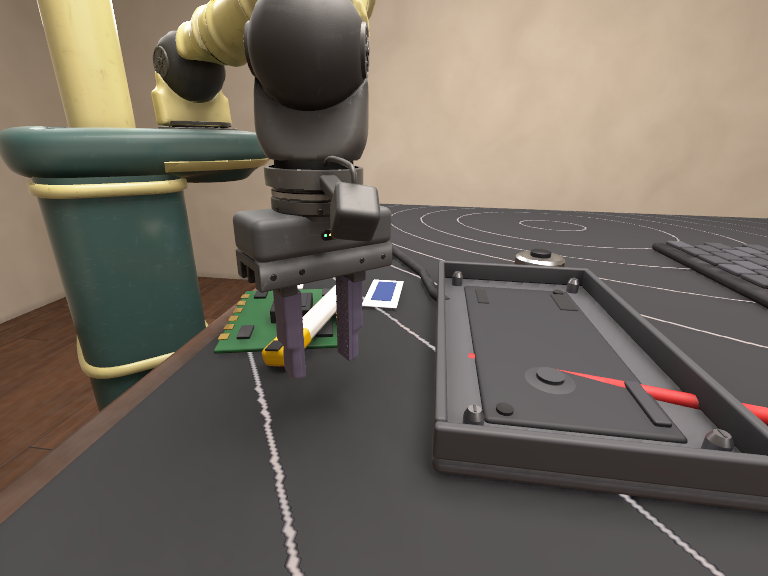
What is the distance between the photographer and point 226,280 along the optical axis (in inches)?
108.66

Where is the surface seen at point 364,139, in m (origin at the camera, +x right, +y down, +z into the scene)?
(-0.013, -0.100, 0.264)

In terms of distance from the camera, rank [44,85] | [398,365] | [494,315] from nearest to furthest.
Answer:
1. [398,365]
2. [494,315]
3. [44,85]

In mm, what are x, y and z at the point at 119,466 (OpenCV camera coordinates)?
(-190, 128, 281)

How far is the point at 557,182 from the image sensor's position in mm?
2279

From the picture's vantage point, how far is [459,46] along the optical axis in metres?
2.110

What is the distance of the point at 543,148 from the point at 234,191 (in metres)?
1.924

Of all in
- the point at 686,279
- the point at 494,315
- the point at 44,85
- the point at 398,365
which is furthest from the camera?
the point at 44,85

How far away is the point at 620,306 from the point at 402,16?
220.1 centimetres

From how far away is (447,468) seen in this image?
10.78 inches

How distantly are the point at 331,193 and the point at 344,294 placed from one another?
11.2 centimetres

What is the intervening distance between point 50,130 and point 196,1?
2243 mm

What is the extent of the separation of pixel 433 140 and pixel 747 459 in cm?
226.9

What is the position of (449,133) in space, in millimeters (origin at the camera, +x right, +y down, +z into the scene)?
(379, -895, 2267)

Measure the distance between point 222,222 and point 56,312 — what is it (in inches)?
41.46

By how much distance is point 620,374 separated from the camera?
371 mm

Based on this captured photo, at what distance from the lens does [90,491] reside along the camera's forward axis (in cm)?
26.1

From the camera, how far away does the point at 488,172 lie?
2.312 metres

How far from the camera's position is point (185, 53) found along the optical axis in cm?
64.5

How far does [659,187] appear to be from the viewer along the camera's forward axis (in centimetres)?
221.5

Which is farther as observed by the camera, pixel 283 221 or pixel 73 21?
pixel 73 21

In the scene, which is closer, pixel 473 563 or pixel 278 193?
pixel 473 563

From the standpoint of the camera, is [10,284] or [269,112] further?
[10,284]
